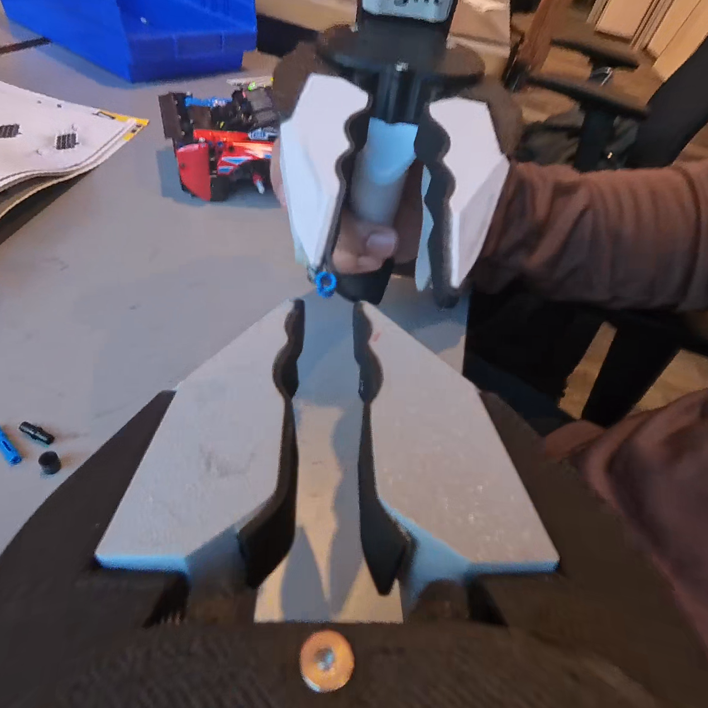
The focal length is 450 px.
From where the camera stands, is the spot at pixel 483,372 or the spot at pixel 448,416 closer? It looks like the spot at pixel 448,416 is nearer.
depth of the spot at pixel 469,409 Around 3.6 inches.
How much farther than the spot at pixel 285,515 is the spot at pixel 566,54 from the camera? About 170.0 inches further away.
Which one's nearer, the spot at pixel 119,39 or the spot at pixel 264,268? That would be the spot at pixel 264,268.
